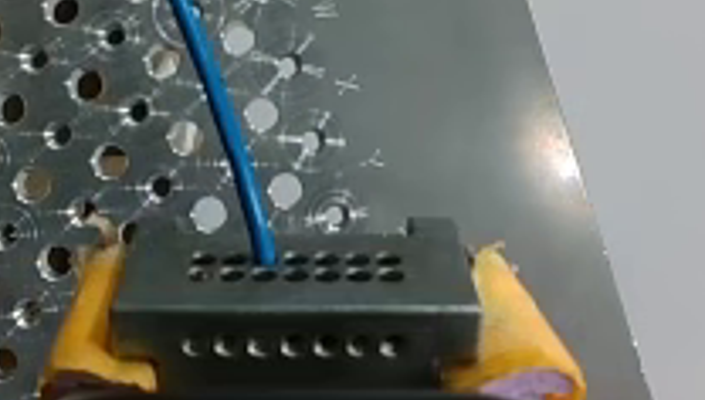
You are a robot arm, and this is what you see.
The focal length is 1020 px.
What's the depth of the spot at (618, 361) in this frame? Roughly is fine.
262 millimeters
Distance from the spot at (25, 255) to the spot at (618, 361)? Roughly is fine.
150 millimeters
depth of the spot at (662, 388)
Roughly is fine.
279 millimeters
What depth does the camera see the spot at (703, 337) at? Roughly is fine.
278 millimeters
